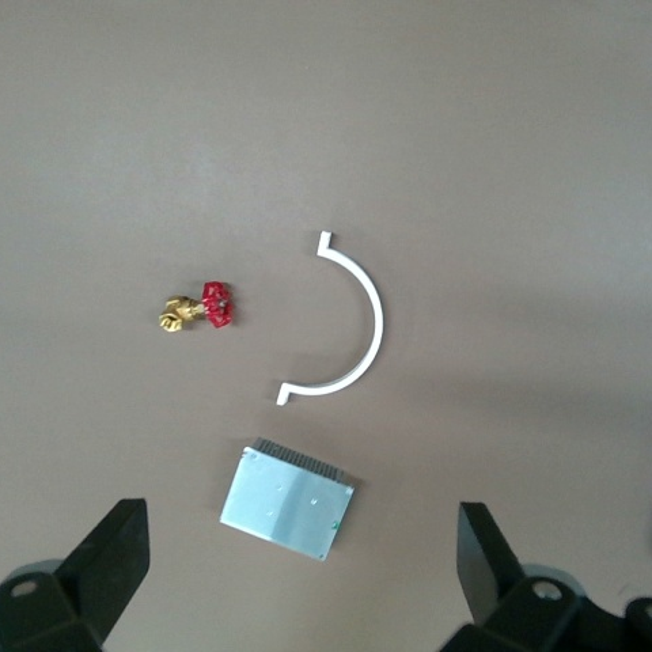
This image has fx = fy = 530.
Which side of the fingers is the grey metal box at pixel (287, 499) on, and how far over? In millimeters, please. A rough figure will do. Format: JSON Count right as positive.
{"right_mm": -45}
What's the straight-line gap from fingertip to the white curved bracket? In millimeters, please. A rough figure will do. Format: JSON
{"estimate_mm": 419}
From the fingertips, how far forward (along the gripper axis) is the grey metal box? In millimeters, please. A rough figure will do. Format: JSON
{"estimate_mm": 417}
